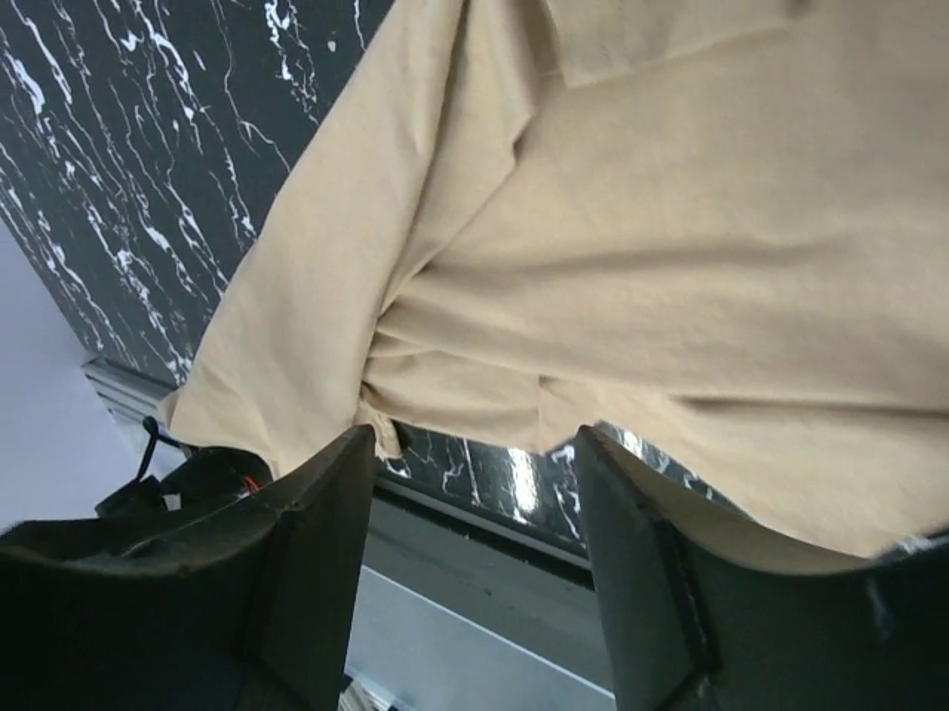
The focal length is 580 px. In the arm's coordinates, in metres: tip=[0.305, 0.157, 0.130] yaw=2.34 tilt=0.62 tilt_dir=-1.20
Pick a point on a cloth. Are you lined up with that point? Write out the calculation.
Cloth: pixel (654, 218)
Spot straight below the gripper: (638, 263)
Error right in the picture ~ 0.001 m
Error up in the picture ~ 0.017 m
Picture right, in the arm's axes = (cos(yaw), sin(yaw)) = (cos(2.34), sin(2.34)) = (-0.696, 0.718)
Picture up, in the arm's axes = (-sin(yaw), cos(yaw)) = (-0.718, -0.696)
Move = error right * picture right + error up * picture up = 0.001 * (-0.696, 0.718) + 0.017 * (-0.718, -0.696) = (-0.013, -0.011) m
Target = tip + move = (0.305, 0.157) + (-0.013, -0.011) = (0.292, 0.146) m
Length of the move = sqrt((-0.013)**2 + (-0.011)**2) = 0.017 m
Lined up (within 0.02 m)? 0.017 < 0.02, so yes
